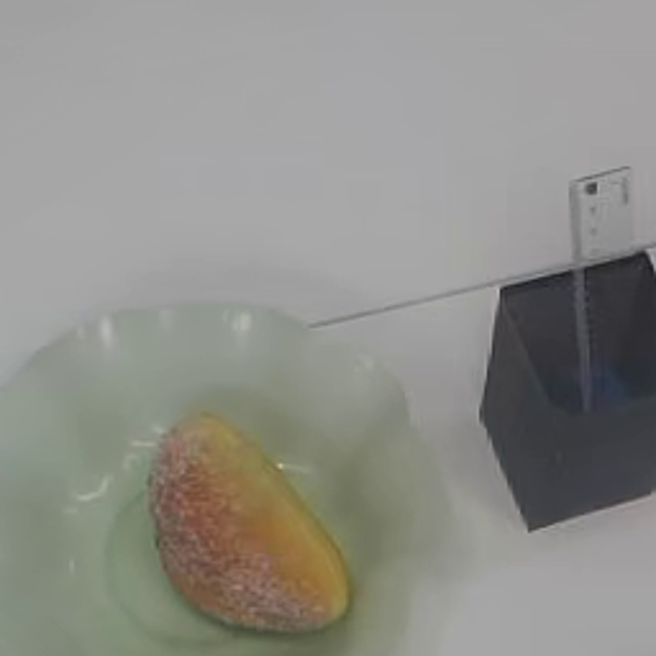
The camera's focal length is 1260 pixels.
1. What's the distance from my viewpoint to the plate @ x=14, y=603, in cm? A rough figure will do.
55 centimetres
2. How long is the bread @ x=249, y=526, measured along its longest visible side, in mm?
106 millimetres
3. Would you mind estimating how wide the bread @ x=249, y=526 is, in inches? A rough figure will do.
3 inches
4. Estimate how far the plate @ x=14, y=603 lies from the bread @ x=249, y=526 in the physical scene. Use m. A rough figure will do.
0.11 metres
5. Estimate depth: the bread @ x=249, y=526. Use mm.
539 millimetres
